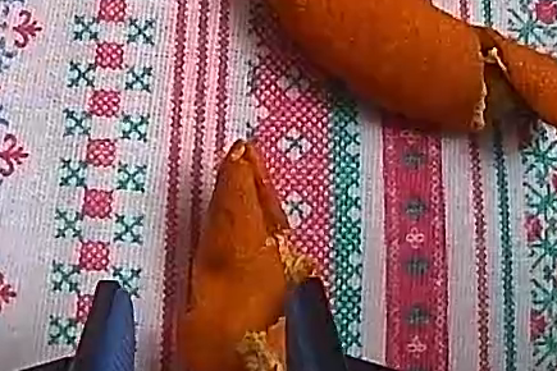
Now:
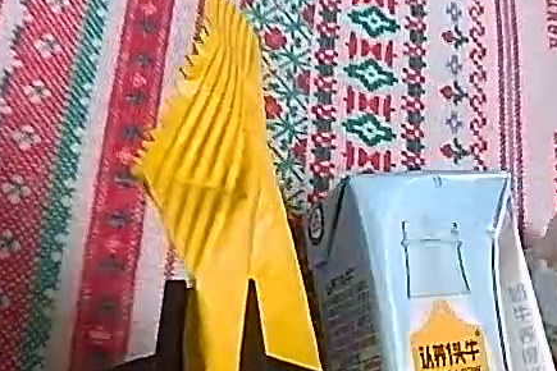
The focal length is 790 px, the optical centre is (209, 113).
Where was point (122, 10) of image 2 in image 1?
out of view
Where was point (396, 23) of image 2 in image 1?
out of view
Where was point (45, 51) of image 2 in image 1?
out of view
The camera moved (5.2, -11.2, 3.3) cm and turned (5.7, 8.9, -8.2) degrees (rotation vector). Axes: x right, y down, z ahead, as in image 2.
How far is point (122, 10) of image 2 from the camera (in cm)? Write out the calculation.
Same point in image 1: out of view, so can't triangulate
Depth ≈ 22.6 cm
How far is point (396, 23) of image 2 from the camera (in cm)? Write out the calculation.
Same point in image 1: out of view, so can't triangulate
Depth ≈ 24.0 cm
